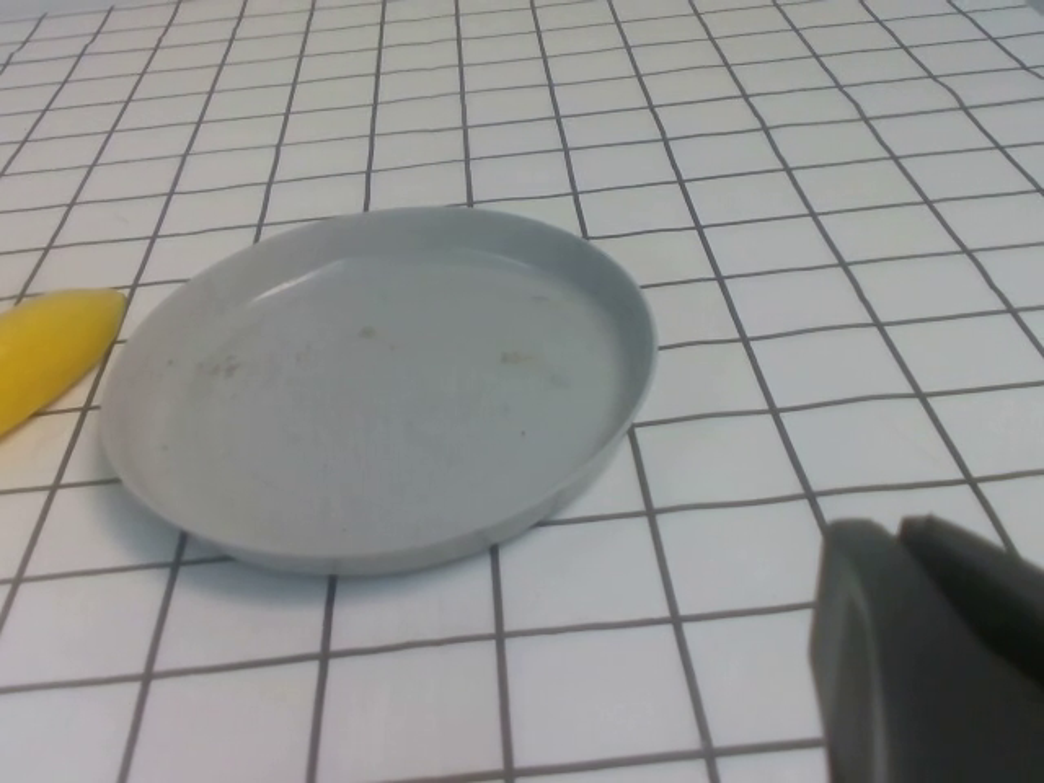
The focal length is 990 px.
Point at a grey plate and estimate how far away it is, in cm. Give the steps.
Position in the image: (377, 393)
Edge pixels: (100, 437), (656, 349)
Span in the image = sqrt((656 - 100)**2 + (437 - 349)**2) = 563 px
True span ~ 18.9 cm
Depth = focal length * true span / span in the image = 990 * 18.9 / 563 = 33.2 cm
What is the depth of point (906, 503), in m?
0.30
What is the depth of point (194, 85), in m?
0.57
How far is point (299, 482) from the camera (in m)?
0.33
